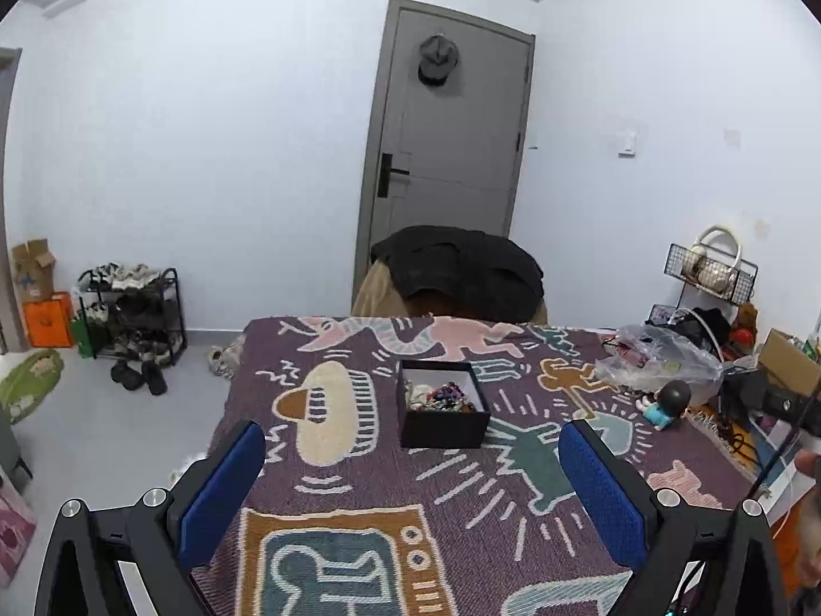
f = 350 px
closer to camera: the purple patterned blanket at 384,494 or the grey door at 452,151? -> purple patterned blanket
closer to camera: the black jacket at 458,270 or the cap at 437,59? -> black jacket
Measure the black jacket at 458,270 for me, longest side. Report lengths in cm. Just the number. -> 49.6
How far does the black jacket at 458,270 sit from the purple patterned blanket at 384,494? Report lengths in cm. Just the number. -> 68.7
